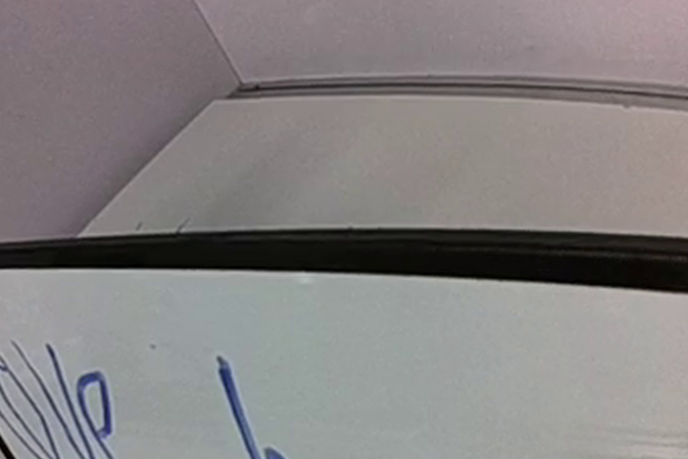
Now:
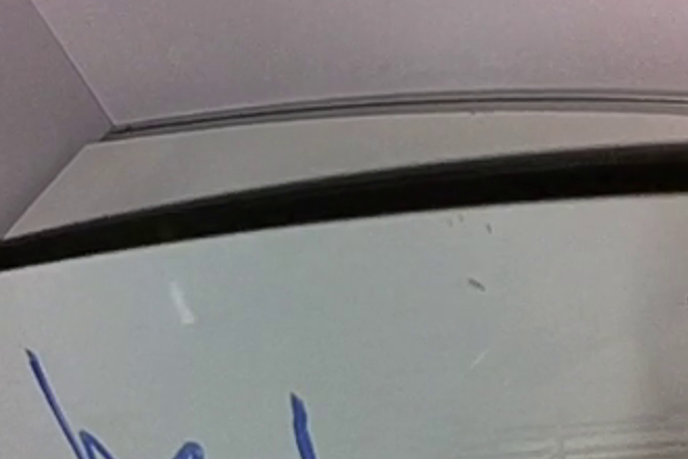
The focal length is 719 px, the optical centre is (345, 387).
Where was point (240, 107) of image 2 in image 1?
[378, 76]
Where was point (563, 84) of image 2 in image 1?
out of view
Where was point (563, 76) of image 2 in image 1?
out of view
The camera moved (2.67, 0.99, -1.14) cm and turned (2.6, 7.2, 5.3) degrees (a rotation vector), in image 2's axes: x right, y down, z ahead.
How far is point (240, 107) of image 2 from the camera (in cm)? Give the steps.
In image 1: (378, 76)
Lens distortion: too large to triangulate
Depth ≈ 68.4 cm
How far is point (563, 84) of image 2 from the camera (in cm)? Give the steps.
In image 1: out of view, so can't triangulate
Depth ≈ 50.1 cm
